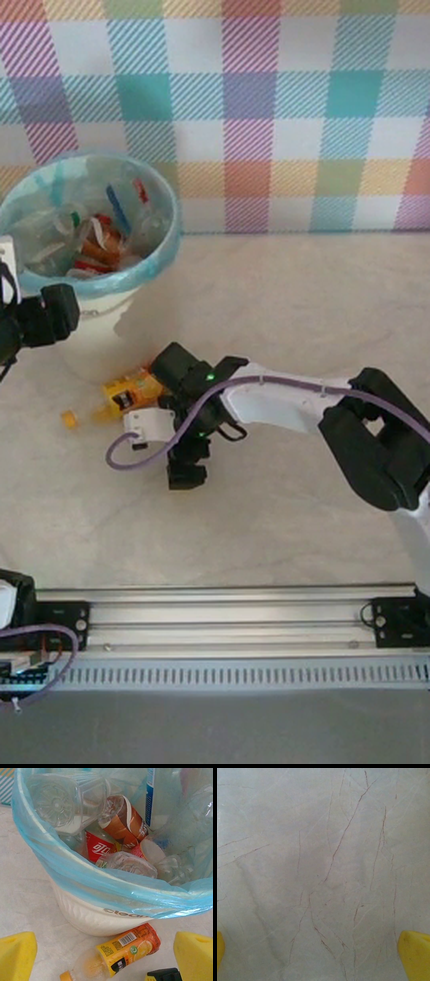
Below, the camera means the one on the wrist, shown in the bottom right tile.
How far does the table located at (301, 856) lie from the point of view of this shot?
approximately 96mm
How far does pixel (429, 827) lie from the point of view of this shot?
approximately 106mm
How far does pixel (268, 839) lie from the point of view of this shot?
approximately 94mm
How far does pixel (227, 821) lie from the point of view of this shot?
approximately 91mm
